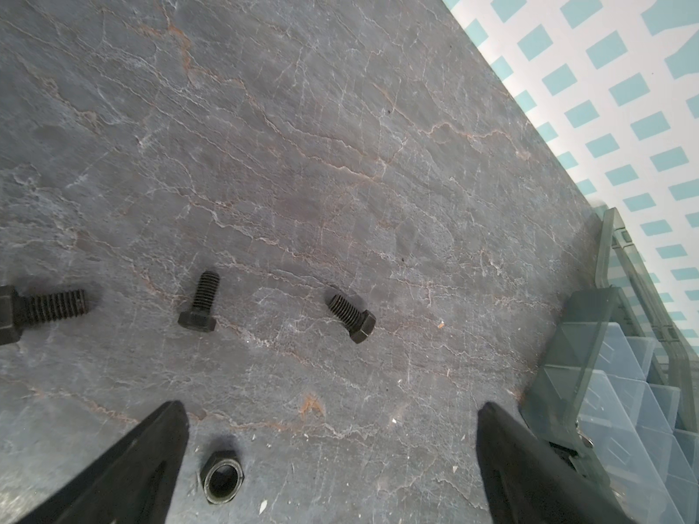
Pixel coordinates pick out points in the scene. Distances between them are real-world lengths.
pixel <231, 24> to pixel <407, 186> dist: 19.2 centimetres.
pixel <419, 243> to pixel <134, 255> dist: 22.6 centimetres.
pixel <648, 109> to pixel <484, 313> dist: 35.7 centimetres.
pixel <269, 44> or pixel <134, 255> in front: Pixel <134, 255>.
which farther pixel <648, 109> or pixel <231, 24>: Pixel <648, 109>.
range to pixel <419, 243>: 28.2 centimetres.
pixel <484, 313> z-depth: 31.5 centimetres.
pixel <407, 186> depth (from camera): 28.5 centimetres.
